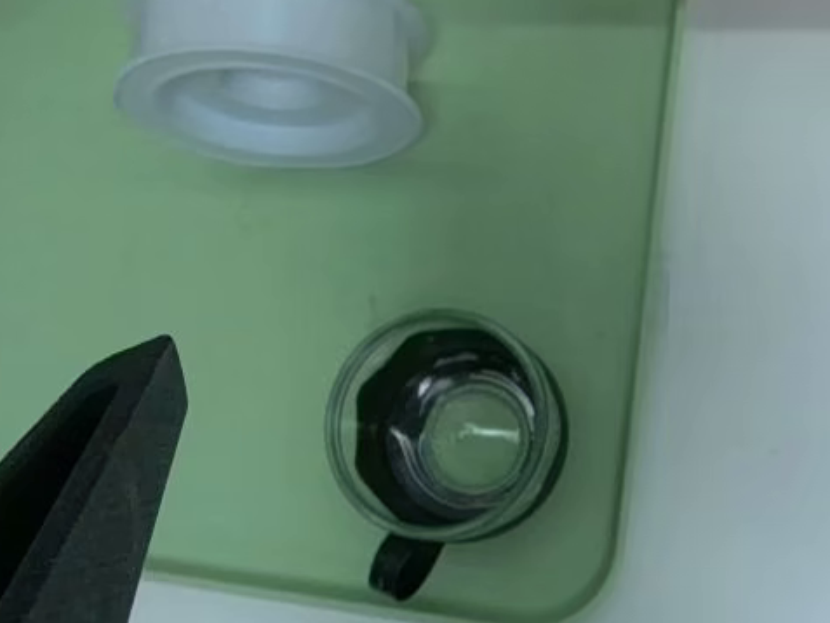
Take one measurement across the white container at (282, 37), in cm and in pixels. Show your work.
Real size: about 8.8 cm
Edge pixels: (136, 37), (410, 79)
Size in the image = sqrt((410 - 136)^2 + (79 - 37)^2) = 277 px
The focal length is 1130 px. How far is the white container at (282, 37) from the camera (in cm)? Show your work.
Depth = focal length * real size / size in the image = 1130 * 8.8 / 277 = 35.9 cm
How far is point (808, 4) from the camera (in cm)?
40.7
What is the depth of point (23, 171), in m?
0.484
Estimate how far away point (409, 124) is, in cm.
40.6
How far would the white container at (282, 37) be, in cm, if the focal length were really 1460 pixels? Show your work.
Depth = focal length * real size / size in the image = 1460 * 8.8 / 277 = 46.4 cm
